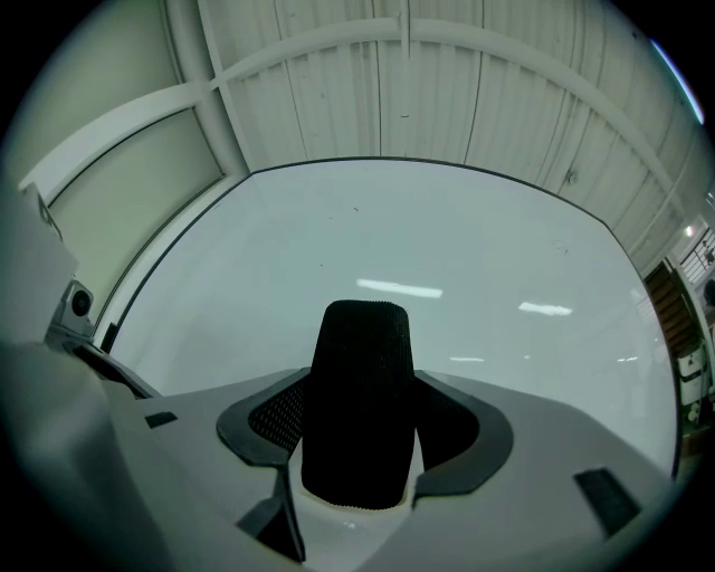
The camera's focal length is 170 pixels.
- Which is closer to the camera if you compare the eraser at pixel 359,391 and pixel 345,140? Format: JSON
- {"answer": "eraser at pixel 359,391"}
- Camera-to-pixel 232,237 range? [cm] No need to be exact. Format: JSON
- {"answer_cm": 31}
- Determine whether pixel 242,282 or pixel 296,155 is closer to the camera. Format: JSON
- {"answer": "pixel 242,282"}
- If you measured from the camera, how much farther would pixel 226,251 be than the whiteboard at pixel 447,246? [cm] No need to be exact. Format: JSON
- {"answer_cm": 5}
